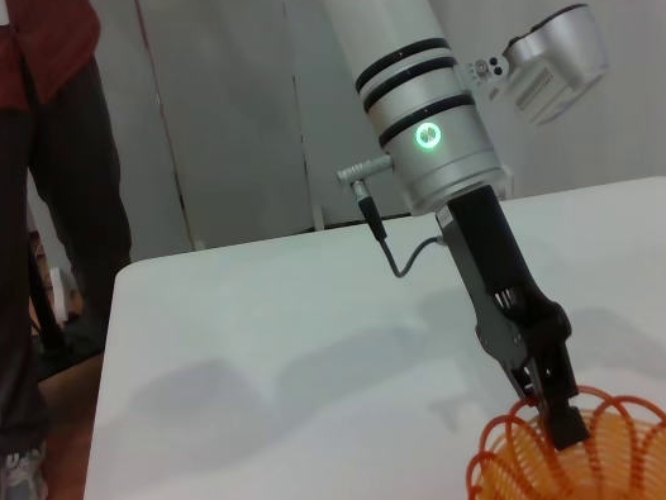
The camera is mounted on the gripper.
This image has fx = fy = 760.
Now determine: pixel [282, 113] or pixel [443, 382], which is farther from the camera? Tell me briefly. -> Pixel [282, 113] is further away.
In this picture, how far from the camera is pixel [217, 146]? Tell me briefly. -> Somewhere near 2.081 meters.
Camera-to-pixel [190, 344] range? Tell me briefly. -> About 0.617 meters.
What depth does the camera see pixel [220, 193] at? Tell me briefly. -> It's 2.150 meters away.
In this photo, does pixel [452, 358] lie less than 0.95 meters from the point the shot was taken from? -> yep
I'm checking: pixel [380, 304] further than 0.87 meters from the camera? -> nope
